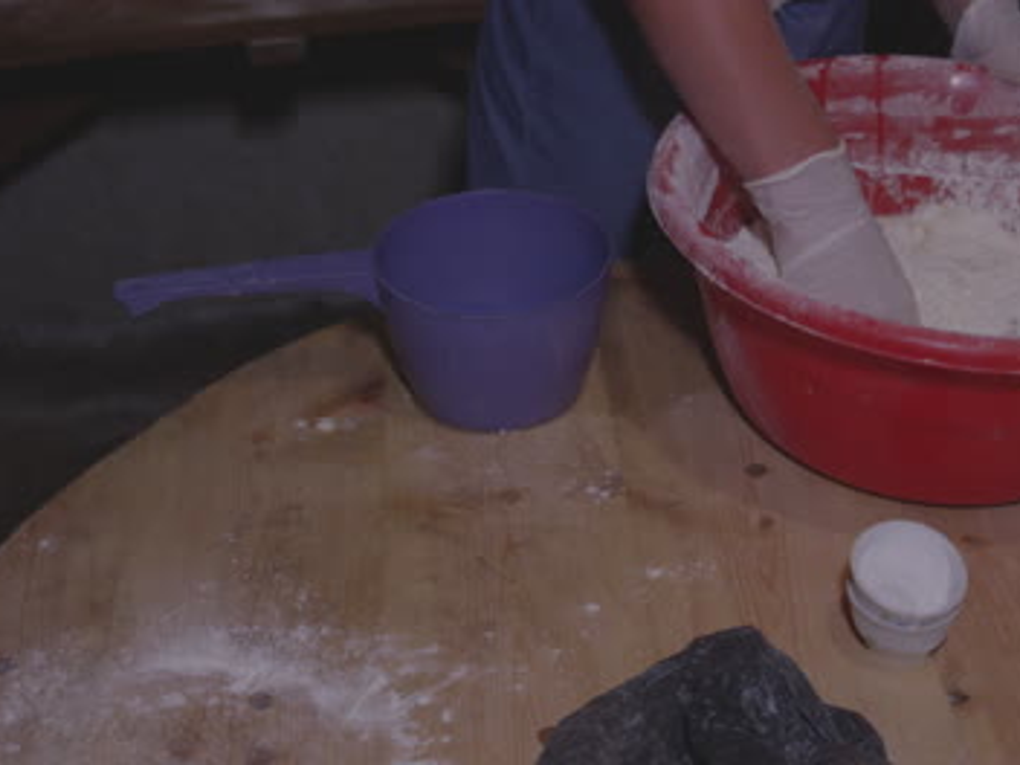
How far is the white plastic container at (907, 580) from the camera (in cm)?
85.1
